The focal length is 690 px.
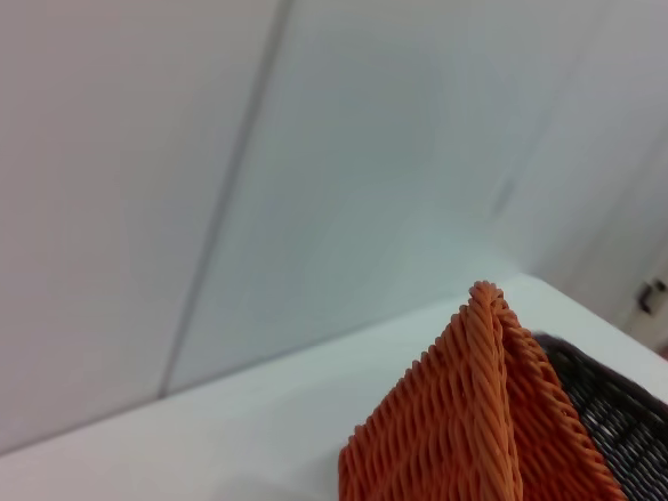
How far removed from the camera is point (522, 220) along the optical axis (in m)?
0.79

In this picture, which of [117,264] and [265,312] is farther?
[265,312]

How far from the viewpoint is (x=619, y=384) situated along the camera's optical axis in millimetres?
647

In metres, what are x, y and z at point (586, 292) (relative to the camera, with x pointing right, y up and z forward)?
(0.426, -0.072, 1.183)

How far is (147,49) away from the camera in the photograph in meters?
0.33

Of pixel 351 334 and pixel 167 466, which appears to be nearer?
pixel 167 466

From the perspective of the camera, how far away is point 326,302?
0.62 metres

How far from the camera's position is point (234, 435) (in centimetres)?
53.5

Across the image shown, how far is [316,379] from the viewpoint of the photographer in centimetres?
63.8

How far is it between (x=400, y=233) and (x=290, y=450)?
213 mm

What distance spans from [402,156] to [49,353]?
0.935 ft

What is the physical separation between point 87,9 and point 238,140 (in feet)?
0.42

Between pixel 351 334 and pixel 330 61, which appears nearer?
pixel 330 61

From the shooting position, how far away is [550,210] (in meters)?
0.82

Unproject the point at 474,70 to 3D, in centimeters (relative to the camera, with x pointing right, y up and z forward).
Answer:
(10.7, 13.7, 53.3)

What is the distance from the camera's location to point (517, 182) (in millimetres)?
713

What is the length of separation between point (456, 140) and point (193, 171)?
25.5 cm
